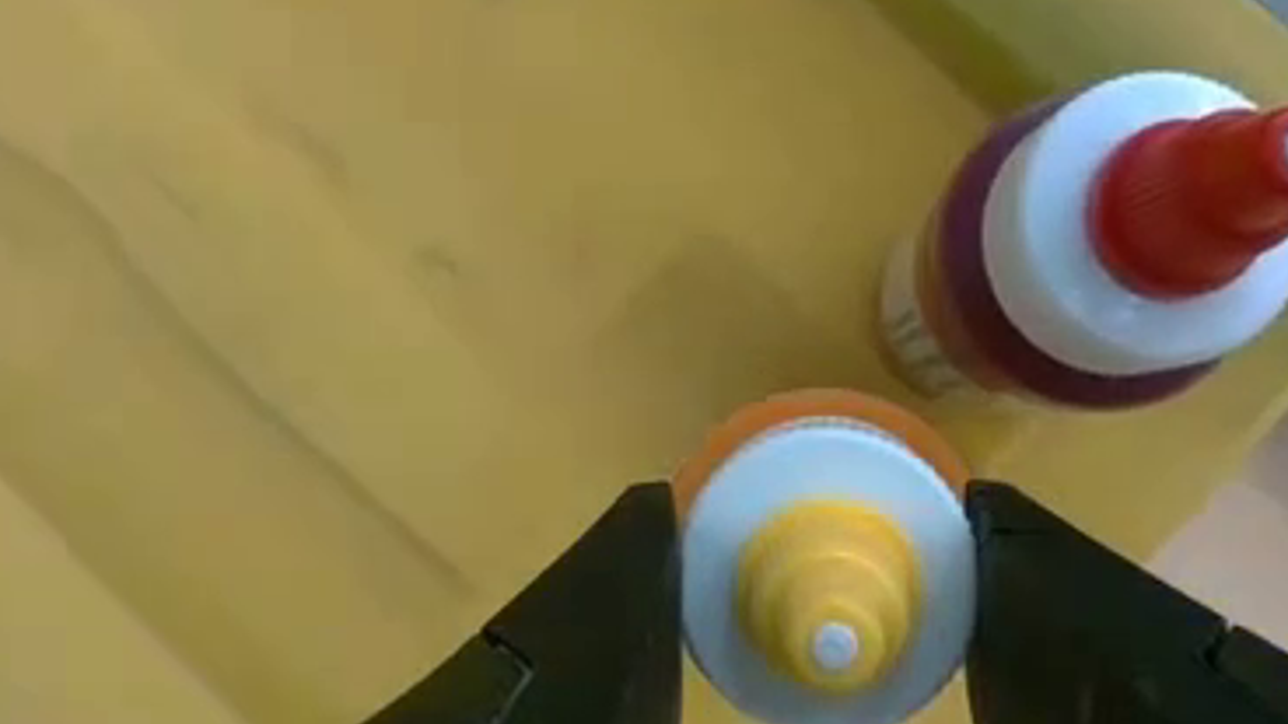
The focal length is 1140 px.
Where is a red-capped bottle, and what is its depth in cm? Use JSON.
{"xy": [1128, 250], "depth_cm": 10.3}
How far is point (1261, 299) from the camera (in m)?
0.106
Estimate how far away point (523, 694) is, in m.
0.067
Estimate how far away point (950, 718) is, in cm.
19.3
